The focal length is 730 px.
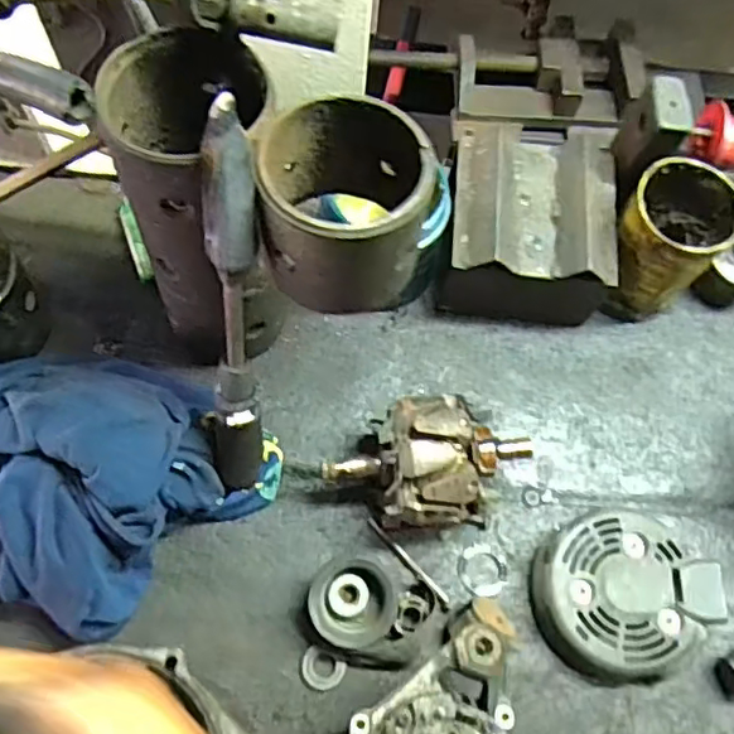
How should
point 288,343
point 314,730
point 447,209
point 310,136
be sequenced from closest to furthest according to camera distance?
point 310,136 → point 314,730 → point 447,209 → point 288,343

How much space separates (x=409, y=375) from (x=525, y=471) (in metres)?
0.112

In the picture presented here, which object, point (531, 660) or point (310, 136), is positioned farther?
point (531, 660)

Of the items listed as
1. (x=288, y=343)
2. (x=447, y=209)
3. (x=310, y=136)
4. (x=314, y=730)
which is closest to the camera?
(x=310, y=136)

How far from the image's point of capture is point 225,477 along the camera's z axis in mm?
493

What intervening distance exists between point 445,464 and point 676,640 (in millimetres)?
191

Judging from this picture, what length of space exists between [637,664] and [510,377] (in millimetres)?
216

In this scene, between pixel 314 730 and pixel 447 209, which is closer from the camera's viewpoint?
pixel 314 730

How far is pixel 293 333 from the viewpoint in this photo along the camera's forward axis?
1.876 feet

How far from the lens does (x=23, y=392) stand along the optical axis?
1.542 feet

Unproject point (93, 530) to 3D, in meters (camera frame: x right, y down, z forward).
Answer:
(-0.165, 0.098, 0.439)

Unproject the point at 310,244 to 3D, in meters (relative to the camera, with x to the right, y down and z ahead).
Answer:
(-0.027, -0.060, 0.354)

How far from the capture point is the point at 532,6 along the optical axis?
1117 mm

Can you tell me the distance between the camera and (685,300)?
23.83 inches

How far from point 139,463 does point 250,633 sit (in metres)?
0.143

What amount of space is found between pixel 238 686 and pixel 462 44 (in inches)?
27.77

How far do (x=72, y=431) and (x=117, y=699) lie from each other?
300 millimetres

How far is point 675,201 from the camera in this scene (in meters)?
0.557

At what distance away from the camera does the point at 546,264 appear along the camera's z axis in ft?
1.710

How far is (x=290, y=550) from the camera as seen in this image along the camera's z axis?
0.509m

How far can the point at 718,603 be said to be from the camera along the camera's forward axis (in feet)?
1.557

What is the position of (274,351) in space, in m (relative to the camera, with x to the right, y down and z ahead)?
(-0.072, -0.012, 0.562)

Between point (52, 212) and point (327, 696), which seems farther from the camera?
point (52, 212)
